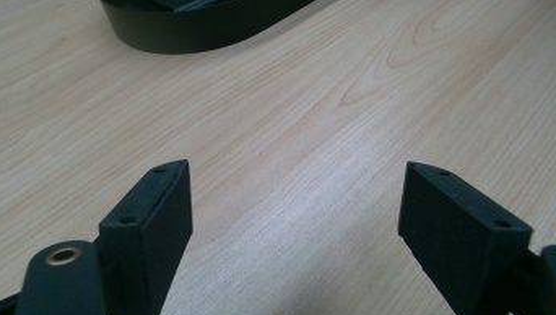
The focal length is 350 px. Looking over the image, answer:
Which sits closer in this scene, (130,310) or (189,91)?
(130,310)

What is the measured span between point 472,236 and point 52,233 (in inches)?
6.67

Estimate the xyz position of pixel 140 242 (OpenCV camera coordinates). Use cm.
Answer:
(-2.7, 1.7, 6.8)

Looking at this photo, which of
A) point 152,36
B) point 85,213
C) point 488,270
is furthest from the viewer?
point 152,36

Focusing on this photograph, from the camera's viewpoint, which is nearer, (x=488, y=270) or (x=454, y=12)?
(x=488, y=270)

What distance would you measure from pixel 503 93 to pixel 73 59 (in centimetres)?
28.3

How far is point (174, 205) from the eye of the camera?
0.09 m

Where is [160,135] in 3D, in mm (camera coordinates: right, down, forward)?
(-66, -12, 196)

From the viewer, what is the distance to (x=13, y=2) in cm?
33.3

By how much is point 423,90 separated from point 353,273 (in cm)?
11.9

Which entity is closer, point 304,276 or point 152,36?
point 304,276

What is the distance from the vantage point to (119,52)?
25.7cm

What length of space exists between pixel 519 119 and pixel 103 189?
214 mm

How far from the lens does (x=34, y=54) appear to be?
266 mm

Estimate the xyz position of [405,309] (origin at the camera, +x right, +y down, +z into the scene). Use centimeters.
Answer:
(4.6, 5.5, 12.8)

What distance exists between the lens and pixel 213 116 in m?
0.20

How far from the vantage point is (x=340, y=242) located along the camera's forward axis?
147 millimetres

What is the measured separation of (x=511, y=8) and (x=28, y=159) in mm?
324

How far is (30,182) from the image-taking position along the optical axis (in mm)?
180

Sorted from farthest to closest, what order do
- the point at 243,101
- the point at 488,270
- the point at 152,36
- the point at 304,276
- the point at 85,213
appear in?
the point at 152,36 > the point at 243,101 > the point at 85,213 > the point at 304,276 > the point at 488,270

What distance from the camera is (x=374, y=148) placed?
7.05 inches

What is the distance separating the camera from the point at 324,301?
0.13 meters

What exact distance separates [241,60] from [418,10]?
134mm
